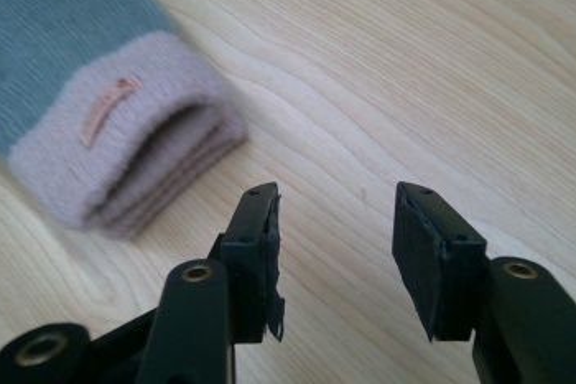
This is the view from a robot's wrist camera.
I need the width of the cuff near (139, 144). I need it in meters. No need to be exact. Around 0.08 meters, I'd say.
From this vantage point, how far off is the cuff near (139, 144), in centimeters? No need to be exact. Somewhere near 13 centimeters.
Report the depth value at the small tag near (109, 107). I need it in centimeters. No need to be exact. It's 13 centimeters away.
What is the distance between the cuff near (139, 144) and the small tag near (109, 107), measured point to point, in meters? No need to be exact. Estimated: 0.02 meters.
